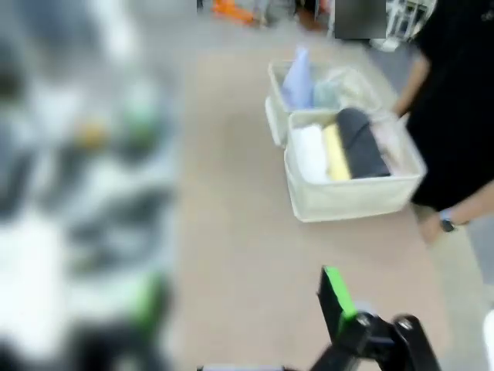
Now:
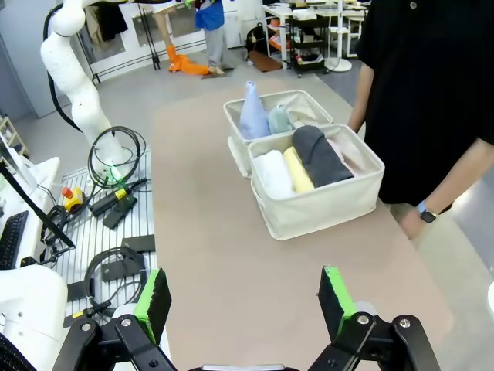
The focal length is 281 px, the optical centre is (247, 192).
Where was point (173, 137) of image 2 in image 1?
[208, 86]
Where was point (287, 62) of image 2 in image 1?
[334, 25]
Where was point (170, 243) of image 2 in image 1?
[189, 200]
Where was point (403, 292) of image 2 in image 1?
[409, 302]
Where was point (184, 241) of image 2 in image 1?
[204, 202]
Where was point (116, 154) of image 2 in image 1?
[146, 94]
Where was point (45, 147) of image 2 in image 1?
[72, 72]
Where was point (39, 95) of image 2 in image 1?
[73, 20]
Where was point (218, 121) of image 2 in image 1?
[258, 78]
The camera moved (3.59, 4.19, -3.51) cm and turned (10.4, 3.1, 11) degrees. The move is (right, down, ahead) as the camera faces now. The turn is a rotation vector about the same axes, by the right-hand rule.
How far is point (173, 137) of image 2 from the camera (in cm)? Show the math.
Match in image 1: (208, 86)
Lens distortion: too large to triangulate
Depth ≈ 99.2 cm
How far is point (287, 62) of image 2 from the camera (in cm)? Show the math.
Match in image 1: (334, 25)
Lens distortion: too large to triangulate
Depth ≈ 320.4 cm
